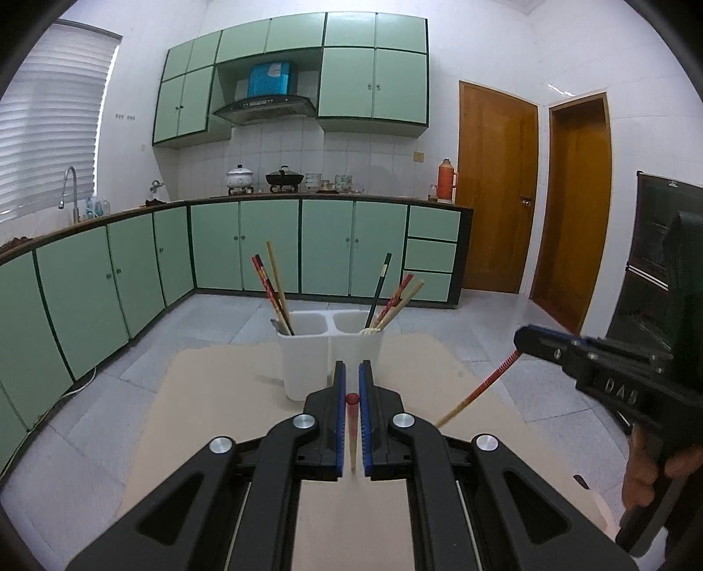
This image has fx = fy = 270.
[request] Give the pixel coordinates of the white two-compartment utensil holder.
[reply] x=308, y=365
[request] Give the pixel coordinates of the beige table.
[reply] x=211, y=395
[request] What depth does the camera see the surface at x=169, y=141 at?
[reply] About 1.64m from the camera.
